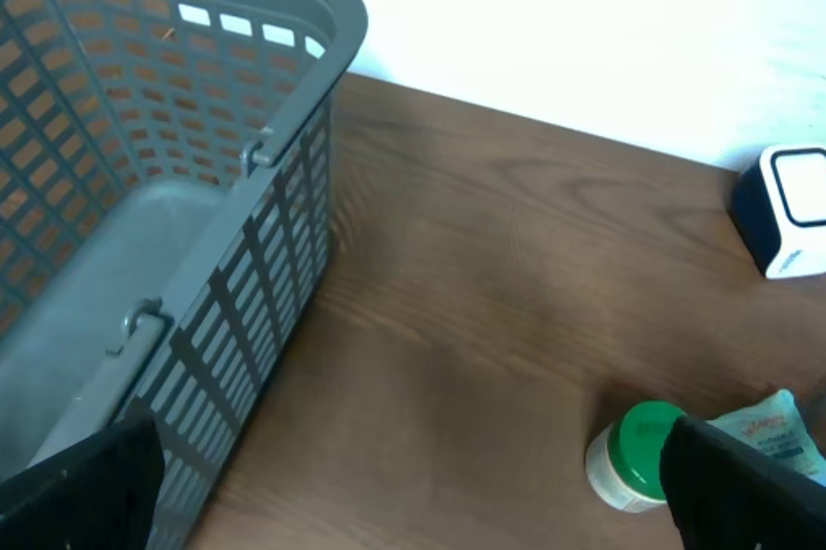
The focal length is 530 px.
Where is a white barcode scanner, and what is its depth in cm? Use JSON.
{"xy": [791, 208], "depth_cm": 52.1}
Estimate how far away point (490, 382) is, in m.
0.486
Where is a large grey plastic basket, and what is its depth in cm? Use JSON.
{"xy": [109, 137], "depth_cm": 48.6}
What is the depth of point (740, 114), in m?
0.585
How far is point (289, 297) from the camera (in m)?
0.412
